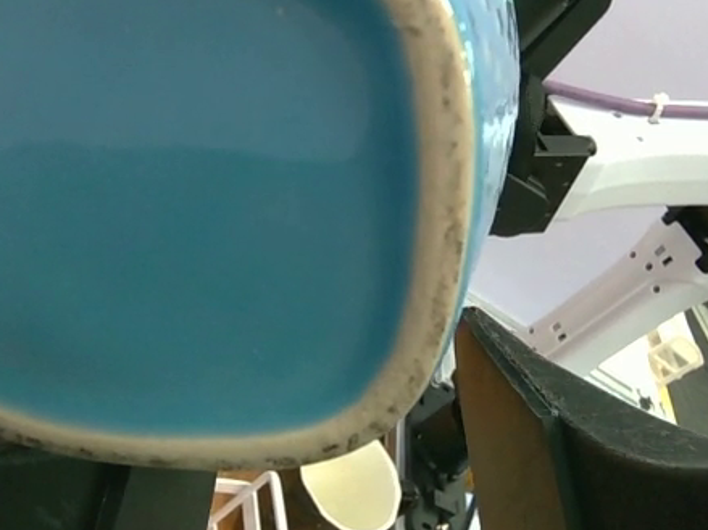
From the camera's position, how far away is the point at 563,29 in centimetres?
25.5

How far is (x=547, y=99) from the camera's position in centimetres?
32.7

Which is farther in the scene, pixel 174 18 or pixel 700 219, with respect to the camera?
pixel 700 219

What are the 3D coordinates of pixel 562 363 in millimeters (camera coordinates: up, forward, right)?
(-87, 564, 184)

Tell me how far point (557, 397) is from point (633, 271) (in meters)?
0.46

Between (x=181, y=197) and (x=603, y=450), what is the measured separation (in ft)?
0.16

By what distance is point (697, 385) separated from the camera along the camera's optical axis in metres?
3.61

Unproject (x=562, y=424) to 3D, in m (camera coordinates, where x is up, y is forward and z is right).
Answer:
(-0.019, 0.078, 0.025)

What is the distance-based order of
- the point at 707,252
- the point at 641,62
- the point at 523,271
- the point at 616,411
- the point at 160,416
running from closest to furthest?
the point at 160,416
the point at 616,411
the point at 707,252
the point at 641,62
the point at 523,271

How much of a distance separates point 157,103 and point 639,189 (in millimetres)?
355

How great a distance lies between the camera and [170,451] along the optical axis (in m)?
0.06

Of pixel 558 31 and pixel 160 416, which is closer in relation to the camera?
pixel 160 416

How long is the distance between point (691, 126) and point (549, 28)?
6.04 inches

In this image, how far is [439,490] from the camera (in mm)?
625

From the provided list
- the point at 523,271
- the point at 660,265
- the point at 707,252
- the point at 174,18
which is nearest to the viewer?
the point at 174,18

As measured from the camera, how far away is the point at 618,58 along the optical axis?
0.70 metres

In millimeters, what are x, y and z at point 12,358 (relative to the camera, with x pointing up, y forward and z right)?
(-8, 54, -30)

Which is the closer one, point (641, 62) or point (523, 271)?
point (641, 62)

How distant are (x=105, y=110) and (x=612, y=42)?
0.75 m

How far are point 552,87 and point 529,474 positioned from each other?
293 mm

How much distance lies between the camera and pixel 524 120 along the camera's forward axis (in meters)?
0.28

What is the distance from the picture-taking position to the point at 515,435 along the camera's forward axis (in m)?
0.09

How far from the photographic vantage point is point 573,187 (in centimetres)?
32.3
